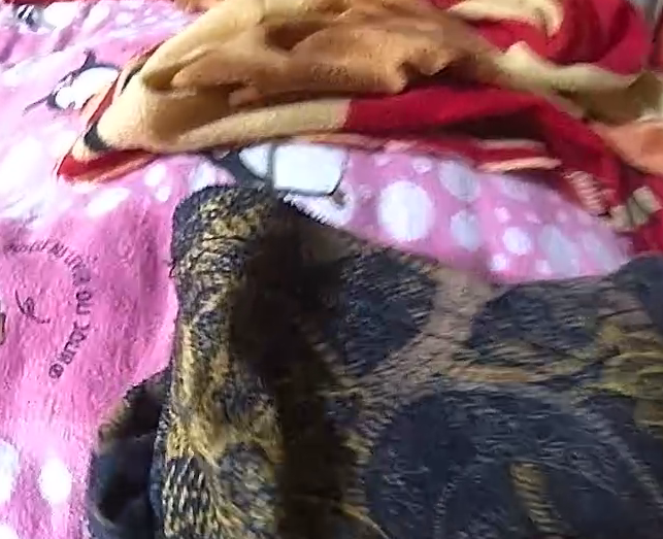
| camera depth of the point at column 365, row 111 | 21.1 centimeters. |
| larger camera distance the point at column 441, row 510 or the point at column 136, row 192 | The point at column 136, row 192. |
| distance from camera to the point at column 129, row 464 | 11.5 centimeters. |
| spatial distance the point at column 365, row 111 to the point at column 136, row 192 | 7.9 centimeters. |
